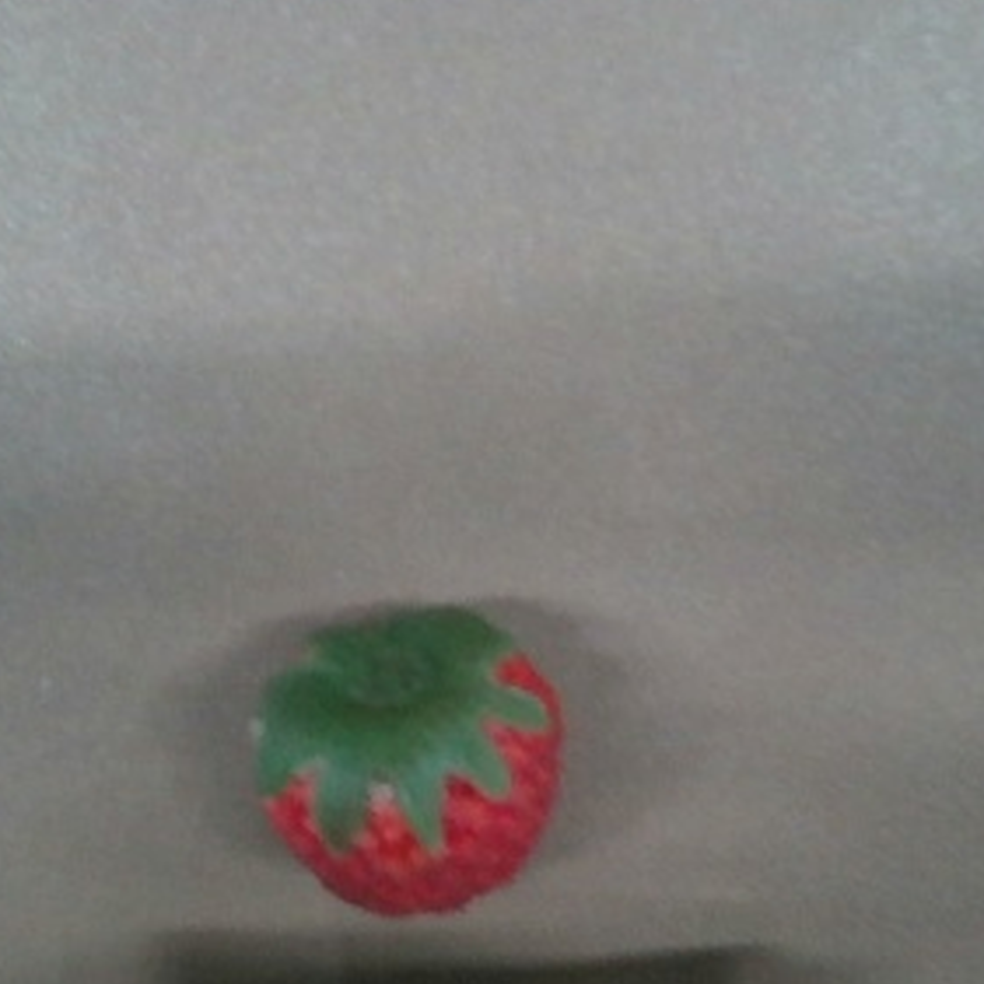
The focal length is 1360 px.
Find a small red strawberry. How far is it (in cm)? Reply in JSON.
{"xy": [407, 740], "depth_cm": 13.3}
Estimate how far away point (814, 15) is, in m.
0.141
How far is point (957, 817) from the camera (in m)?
0.158
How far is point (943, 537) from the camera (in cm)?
15.1
